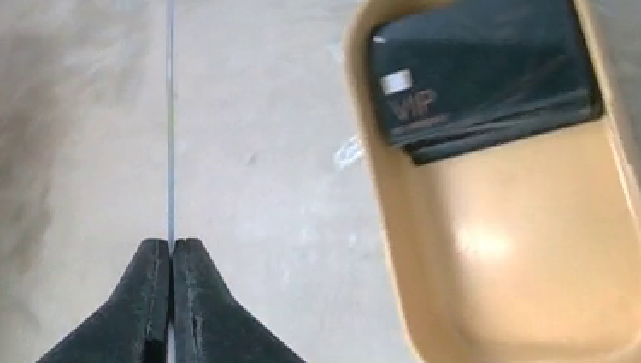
Of the pair point (192, 53) and point (611, 226), the one farther out is point (192, 53).
Of the pair point (325, 204) and point (583, 223), the one farther out is point (325, 204).
Of the pair point (134, 237) and point (624, 100), the one farther out is point (134, 237).
Relative to the camera, point (315, 220) sits at a depth of 404 millimeters.
